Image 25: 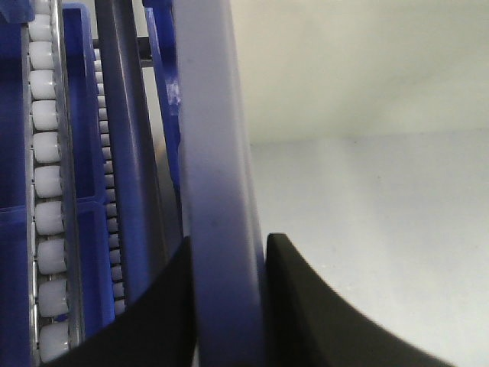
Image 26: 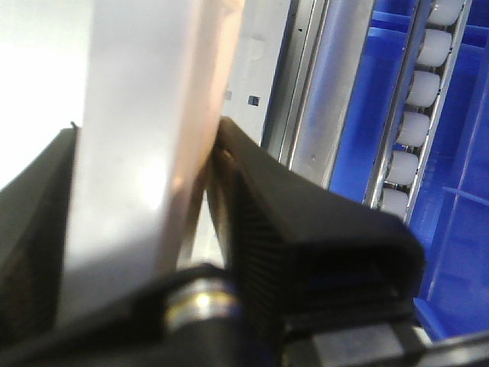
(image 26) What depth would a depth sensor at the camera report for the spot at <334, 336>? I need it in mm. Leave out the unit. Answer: 60
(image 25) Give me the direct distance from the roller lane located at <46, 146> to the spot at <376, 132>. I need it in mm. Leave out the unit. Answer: 318
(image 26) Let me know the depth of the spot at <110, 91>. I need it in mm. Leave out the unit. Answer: 78
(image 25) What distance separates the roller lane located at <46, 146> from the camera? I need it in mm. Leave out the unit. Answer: 374
